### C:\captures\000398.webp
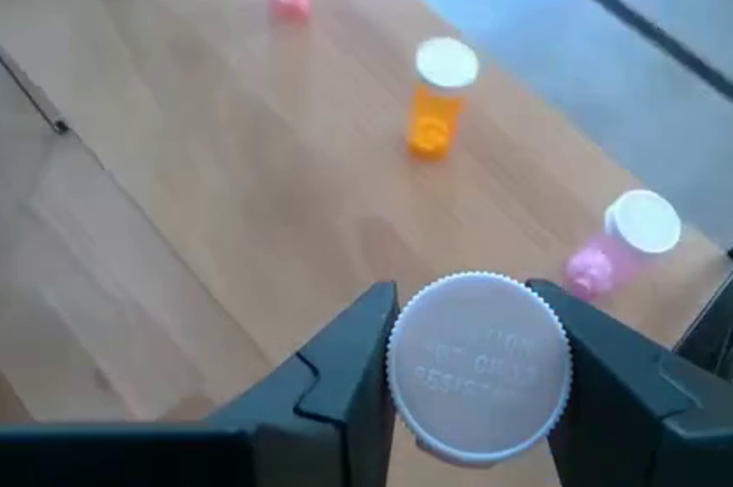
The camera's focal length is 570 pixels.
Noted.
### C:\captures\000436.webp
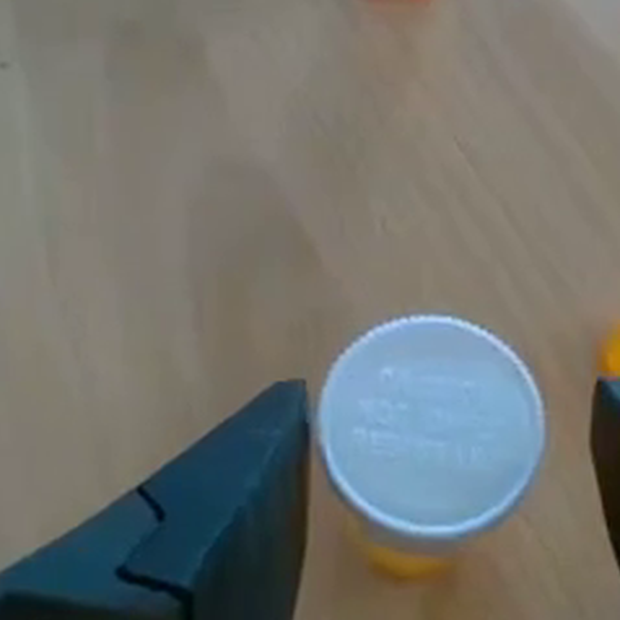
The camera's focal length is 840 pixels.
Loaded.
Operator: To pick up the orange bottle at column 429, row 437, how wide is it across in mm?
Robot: 26 millimetres
